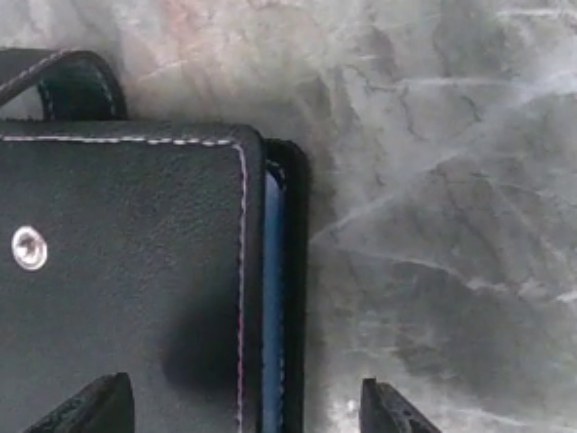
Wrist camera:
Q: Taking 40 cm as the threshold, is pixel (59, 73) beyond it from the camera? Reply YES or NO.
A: NO
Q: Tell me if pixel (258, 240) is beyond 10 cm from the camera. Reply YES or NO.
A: YES
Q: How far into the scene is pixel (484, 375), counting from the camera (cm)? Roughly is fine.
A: approximately 15 cm
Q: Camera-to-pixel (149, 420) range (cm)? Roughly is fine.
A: approximately 16 cm
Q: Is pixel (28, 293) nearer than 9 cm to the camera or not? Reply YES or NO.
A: NO
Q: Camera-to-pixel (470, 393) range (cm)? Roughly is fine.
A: approximately 15 cm
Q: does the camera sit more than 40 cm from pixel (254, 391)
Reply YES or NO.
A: NO
